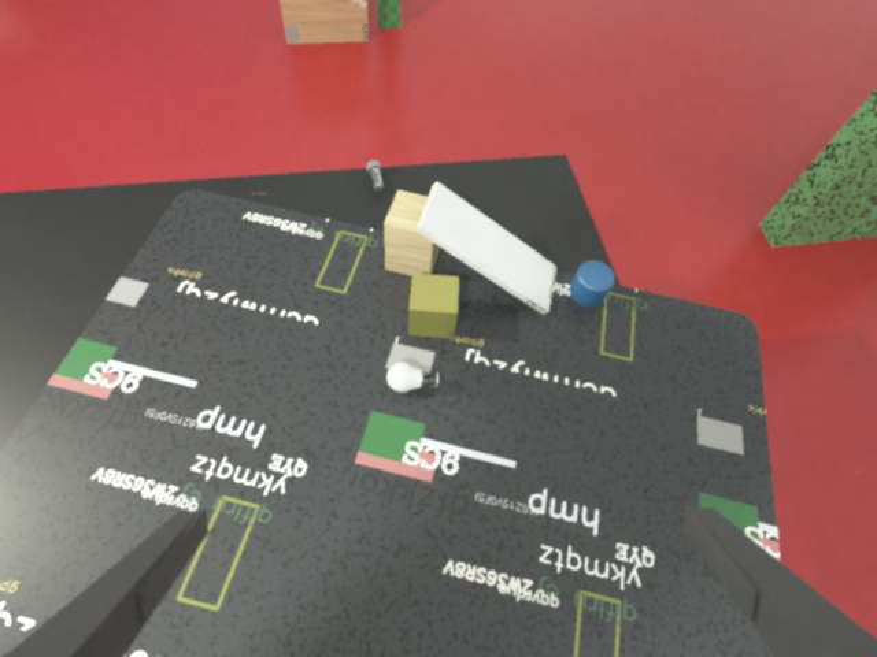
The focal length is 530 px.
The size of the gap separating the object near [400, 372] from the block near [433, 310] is 0.03 metres.
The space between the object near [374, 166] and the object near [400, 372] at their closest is 0.21 metres.
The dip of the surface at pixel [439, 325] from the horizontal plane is 90°.
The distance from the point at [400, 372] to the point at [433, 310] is 0.06 metres.
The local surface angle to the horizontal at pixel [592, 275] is 0°.
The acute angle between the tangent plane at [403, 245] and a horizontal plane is 90°.
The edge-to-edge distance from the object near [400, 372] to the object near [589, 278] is 0.15 metres.
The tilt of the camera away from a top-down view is 31°.
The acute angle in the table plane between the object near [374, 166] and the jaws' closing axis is 77°.
